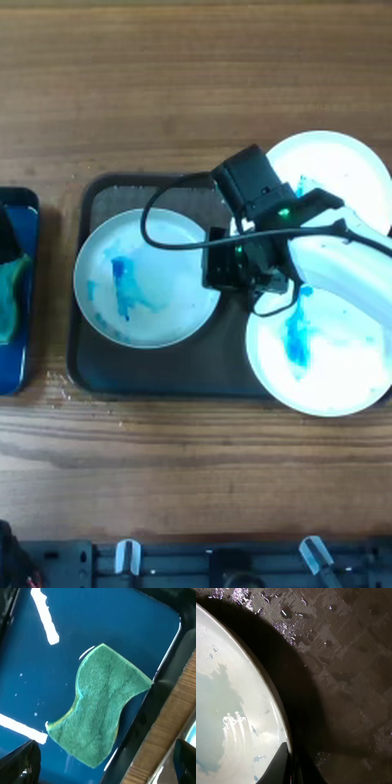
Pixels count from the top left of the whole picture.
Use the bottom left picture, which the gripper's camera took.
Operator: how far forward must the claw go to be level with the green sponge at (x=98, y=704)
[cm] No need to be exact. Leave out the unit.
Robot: 8
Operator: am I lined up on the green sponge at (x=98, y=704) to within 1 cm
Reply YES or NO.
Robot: NO
